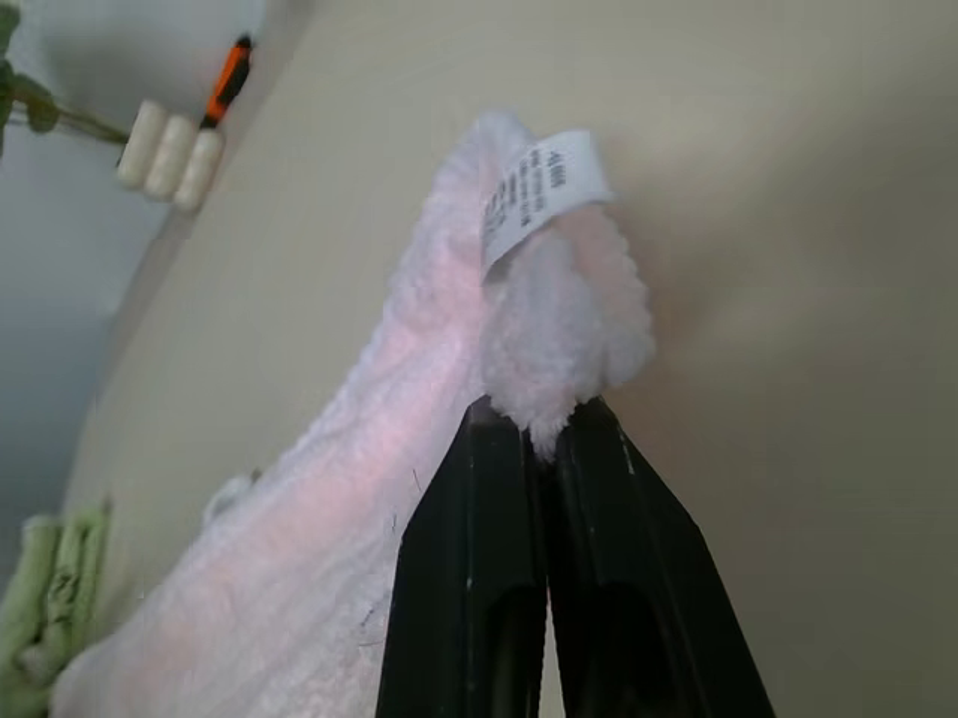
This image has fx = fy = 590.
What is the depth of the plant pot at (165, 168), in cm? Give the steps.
True size ≈ 9.3 cm
Edges: (153, 198), (188, 117)
Apparent size = √((188 - 153)² + (198 - 117)²) = 88 px
Depth = focal length · true size / apparent size = 590 · 9.3 / 88 = 62.4 cm
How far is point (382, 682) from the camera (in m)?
0.06
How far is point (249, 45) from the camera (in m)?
0.65
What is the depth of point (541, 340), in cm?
7.6
